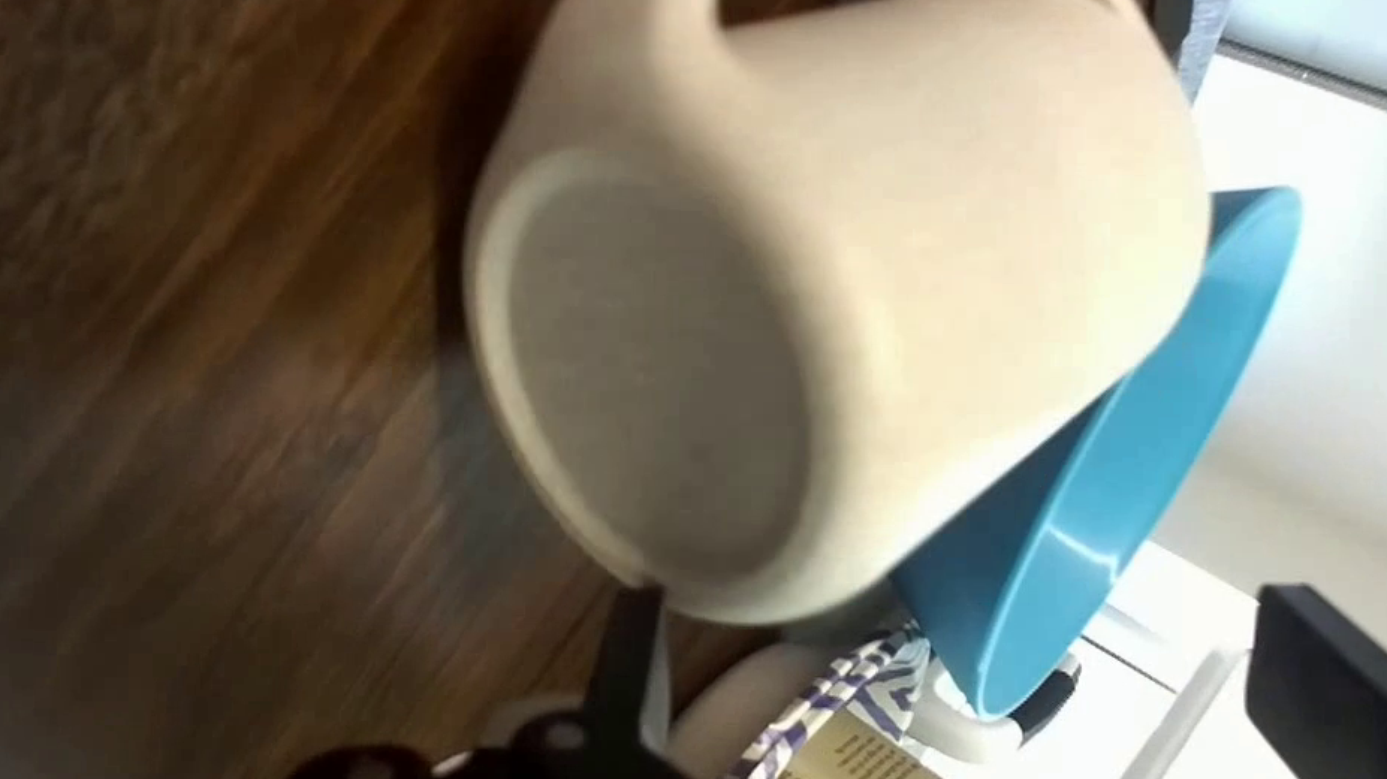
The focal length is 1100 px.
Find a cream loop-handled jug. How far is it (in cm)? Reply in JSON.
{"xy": [841, 217], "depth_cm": 12.7}
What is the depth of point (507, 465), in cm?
20.6
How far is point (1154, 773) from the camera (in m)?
1.531
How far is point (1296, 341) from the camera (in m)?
1.361
